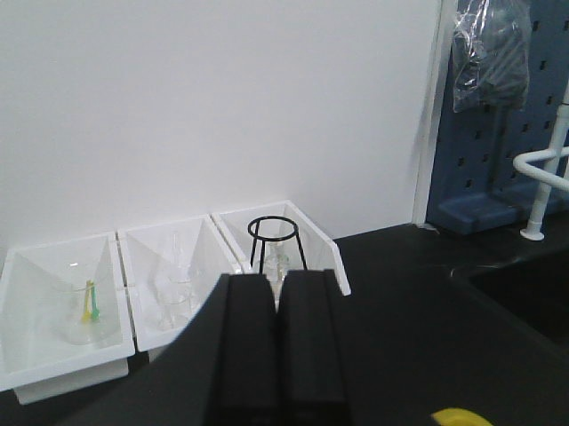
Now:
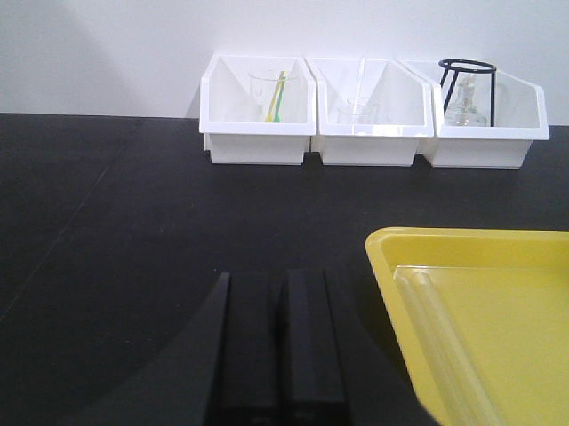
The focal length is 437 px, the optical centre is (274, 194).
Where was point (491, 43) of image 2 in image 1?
[293, 183]
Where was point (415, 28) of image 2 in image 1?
[223, 184]
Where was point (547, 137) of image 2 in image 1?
[349, 292]
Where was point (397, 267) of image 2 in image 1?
out of view
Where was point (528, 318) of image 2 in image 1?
out of view
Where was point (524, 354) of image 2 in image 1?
out of view
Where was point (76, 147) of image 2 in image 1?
out of view
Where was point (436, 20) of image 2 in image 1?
[241, 175]
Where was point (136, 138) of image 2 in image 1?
out of view
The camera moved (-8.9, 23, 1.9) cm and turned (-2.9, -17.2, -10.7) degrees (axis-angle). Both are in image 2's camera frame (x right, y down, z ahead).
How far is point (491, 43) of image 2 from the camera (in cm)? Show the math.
Match in image 1: (293, 183)
Lens distortion: small
Without the rotation = (293, 183) rotated by (2.9, 17.2, 10.7) degrees = (434, 176)
Parallax in y = 176 - 43 = 133 px
Pixels from centre = 176 - 194 = -18 px
Depth = (focal length * move down - pixels from centre * move ahead) / parallax = (437 * 23 - (-18) * 1.9) / 133 = (10051 - (-34.2)) / 133 = 10085.2 / 133 = 75.8 cm
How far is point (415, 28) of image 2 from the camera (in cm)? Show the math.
Match in image 1: (223, 184)
Lens distortion: small
Without the rotation = (223, 184) rotated by (2.9, 17.2, 10.7) degrees = (360, 165)
Parallax in y = 165 - 28 = 137 px
Pixels from centre = 165 - 194 = -29 px
Depth = (focal length * move down - pixels from centre * move ahead) / parallax = (437 * 23 - (-29) * 1.9) / 137 = (10051 - (-55.1)) / 137 = 10106.1 / 137 = 73.8 cm
